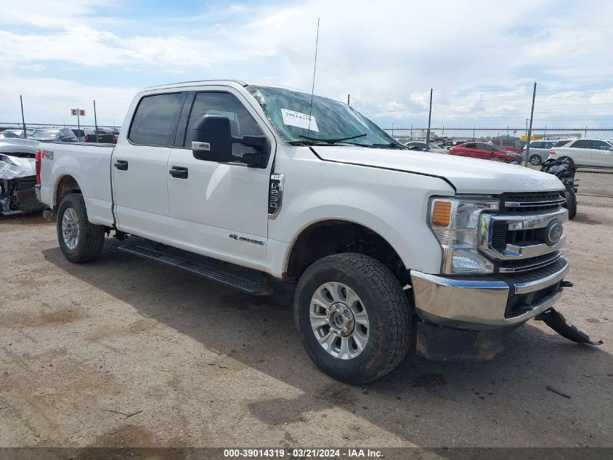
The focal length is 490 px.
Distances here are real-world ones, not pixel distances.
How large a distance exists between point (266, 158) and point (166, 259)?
5.53 feet

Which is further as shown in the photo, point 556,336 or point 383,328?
point 556,336

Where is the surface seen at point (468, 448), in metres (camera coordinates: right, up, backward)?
(0.88, -1.18, -2.65)

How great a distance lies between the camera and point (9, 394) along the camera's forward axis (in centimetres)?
307

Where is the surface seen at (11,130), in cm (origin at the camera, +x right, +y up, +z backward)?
(-1404, 473, -2326)

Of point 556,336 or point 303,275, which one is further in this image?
point 556,336

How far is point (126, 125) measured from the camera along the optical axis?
5181mm

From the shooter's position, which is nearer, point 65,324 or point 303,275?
point 303,275

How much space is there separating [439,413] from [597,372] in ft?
4.77

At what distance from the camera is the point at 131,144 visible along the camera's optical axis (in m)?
5.01

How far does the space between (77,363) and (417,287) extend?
96.5 inches

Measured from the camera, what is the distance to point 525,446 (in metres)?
2.68

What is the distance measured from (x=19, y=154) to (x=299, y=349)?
856cm

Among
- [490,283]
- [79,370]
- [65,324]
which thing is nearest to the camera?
[490,283]

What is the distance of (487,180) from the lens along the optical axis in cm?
284

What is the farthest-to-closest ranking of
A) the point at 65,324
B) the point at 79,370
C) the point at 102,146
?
the point at 102,146
the point at 65,324
the point at 79,370

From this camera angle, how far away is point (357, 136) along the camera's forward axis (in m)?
4.16

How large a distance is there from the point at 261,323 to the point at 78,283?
2296mm

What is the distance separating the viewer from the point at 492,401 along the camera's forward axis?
10.4 ft

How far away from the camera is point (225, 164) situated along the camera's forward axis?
3903mm

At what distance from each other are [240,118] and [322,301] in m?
1.70

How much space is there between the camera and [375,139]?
14.1 feet

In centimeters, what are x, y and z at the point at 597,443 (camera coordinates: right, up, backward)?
(163, -119, -273)
